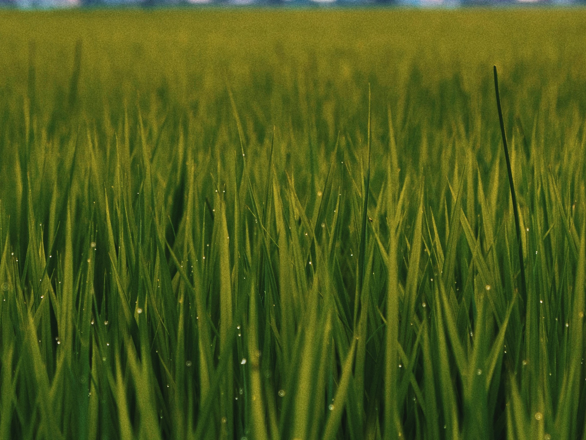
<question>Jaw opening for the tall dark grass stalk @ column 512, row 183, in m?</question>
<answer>0.005 m.</answer>
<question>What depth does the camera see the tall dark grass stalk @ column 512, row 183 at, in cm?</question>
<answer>115.9 cm.</answer>
